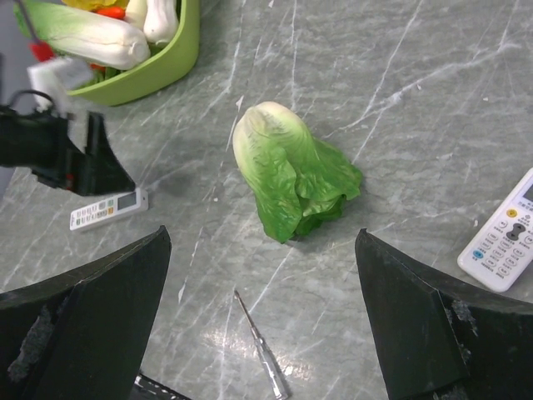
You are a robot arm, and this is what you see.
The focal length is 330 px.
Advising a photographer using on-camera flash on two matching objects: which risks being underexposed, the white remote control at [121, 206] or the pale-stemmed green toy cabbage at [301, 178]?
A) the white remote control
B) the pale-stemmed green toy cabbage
A
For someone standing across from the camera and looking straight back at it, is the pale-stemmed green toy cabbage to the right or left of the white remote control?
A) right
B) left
B
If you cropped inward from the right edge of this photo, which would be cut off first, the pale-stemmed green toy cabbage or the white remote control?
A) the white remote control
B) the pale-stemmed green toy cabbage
B
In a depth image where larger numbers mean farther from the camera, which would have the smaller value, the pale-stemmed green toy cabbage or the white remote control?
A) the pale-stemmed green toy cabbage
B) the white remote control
A
